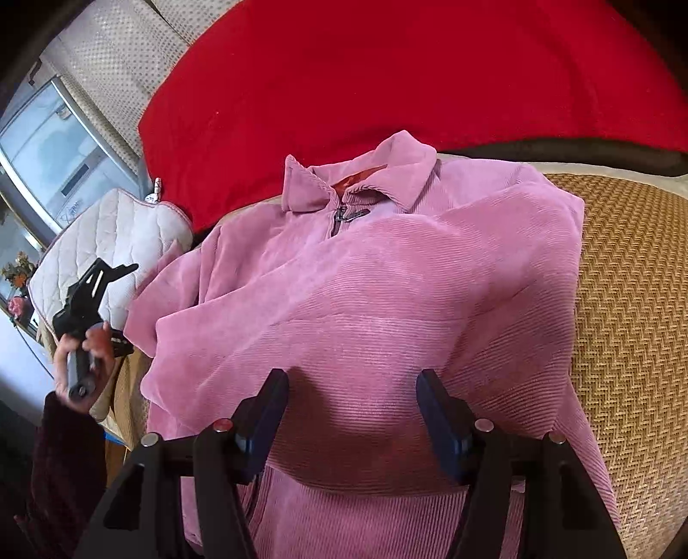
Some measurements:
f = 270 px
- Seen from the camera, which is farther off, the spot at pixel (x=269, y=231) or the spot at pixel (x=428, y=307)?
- the spot at pixel (x=269, y=231)
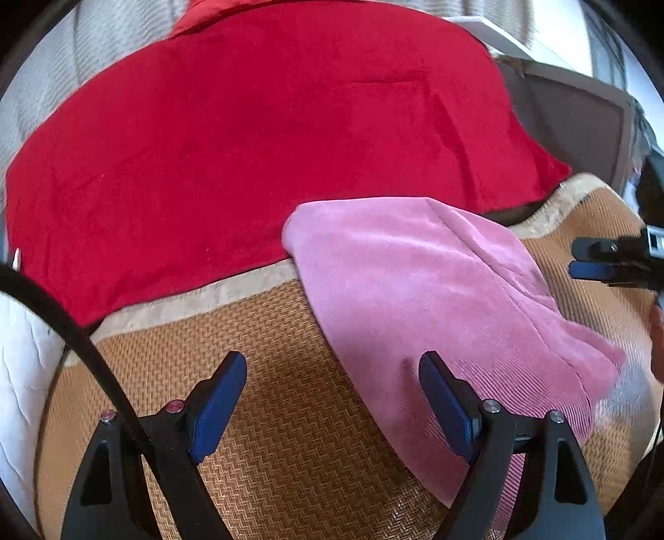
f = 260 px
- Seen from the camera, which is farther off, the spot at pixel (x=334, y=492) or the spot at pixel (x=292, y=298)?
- the spot at pixel (x=292, y=298)
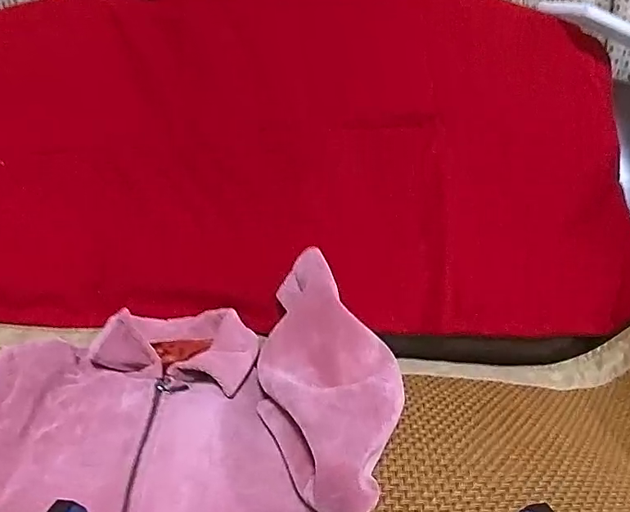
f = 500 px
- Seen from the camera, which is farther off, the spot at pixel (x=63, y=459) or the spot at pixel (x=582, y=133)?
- the spot at pixel (x=582, y=133)
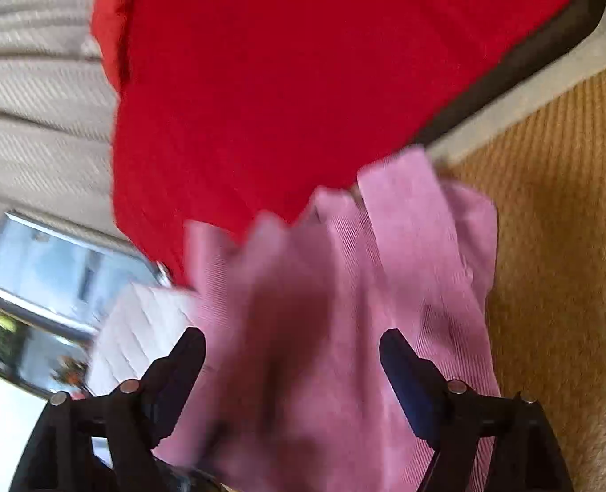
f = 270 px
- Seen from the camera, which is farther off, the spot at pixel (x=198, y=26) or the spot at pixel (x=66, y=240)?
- the spot at pixel (x=66, y=240)
